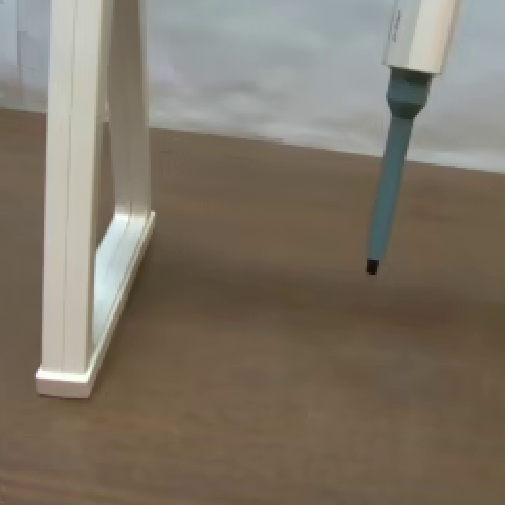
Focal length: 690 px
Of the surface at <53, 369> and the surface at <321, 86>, the surface at <53, 369> is lower.
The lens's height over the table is 24.6 cm.
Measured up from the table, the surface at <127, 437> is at 0.0 cm.
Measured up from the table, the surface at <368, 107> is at 4.3 cm.
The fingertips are 16.9 cm off the table.
